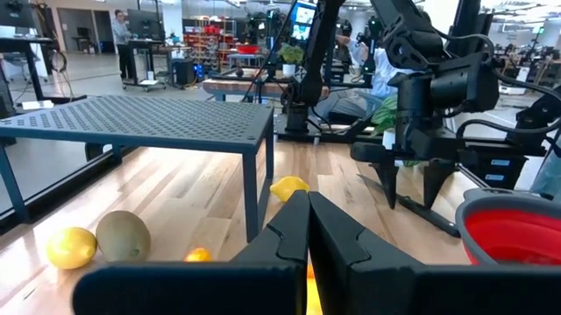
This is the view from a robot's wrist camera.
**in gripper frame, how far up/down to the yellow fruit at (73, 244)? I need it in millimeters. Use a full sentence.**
The up/down move of the end effector in its own frame that lines it up with the yellow fruit at (73, 244) is 150 mm down.

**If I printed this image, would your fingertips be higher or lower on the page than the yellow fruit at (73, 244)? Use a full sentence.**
In the image, the fingertips appear higher than the yellow fruit at (73, 244).

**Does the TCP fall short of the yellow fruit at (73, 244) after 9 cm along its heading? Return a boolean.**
true

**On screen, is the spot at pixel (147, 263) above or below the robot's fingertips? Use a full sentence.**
In the picture, the spot at pixel (147, 263) is below the robot's fingertips.

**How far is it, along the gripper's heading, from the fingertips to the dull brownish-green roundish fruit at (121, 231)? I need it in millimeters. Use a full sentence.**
The along-axis distance from the fingertips to the dull brownish-green roundish fruit at (121, 231) works out to 199 mm.

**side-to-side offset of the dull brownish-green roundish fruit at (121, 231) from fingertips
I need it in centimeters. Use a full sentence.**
To line the gripper up with the dull brownish-green roundish fruit at (121, 231), it needs to move 20.9 cm left.

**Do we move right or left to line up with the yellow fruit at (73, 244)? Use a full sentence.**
In this image, the yellow fruit at (73, 244) sits on the gripper's left.

